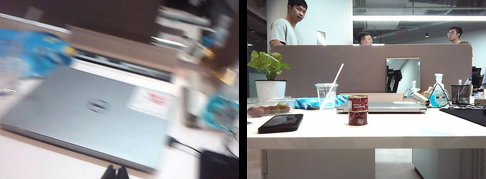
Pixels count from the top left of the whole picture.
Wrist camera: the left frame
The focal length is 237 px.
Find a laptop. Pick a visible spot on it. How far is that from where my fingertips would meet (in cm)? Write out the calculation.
Where the fingertips would meet: pixel (117, 175), depth ≈ 9.6 cm
Laptop: pixel (92, 115), depth ≈ 49.6 cm
Ahead = object depth - fingertip depth = 49.6 - 9.6 = 40.0 cm
Right of the fingertips ≈ -9.0 cm
Down from the fingertips ≈ 3.0 cm
Straight-line distance = sqrt(ahead^2 + right^2 + down^2) = sqrt(40.0^2 + (-9.0)^2 + 3.0^2) = 41.1 cm
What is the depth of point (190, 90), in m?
0.59
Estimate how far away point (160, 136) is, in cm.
48.0
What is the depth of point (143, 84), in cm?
65.3
